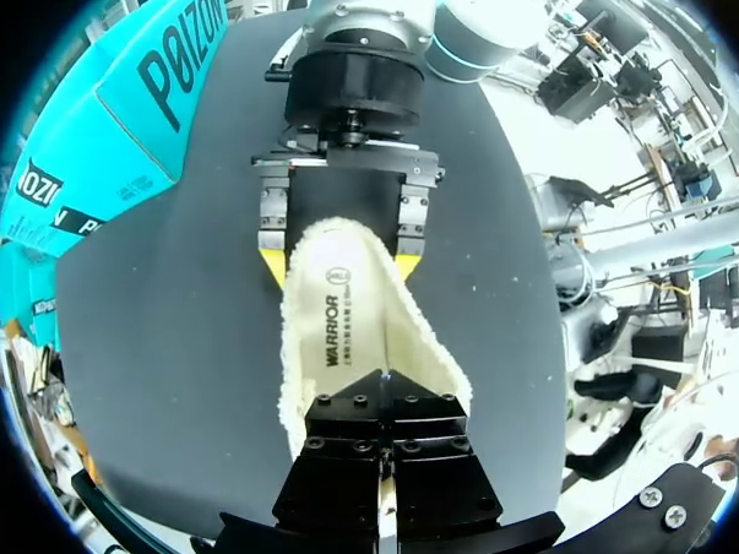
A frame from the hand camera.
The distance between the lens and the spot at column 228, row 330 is 19.1 centimetres.
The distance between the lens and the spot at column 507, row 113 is 122.0 centimetres.
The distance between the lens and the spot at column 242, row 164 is 21.5 centimetres.
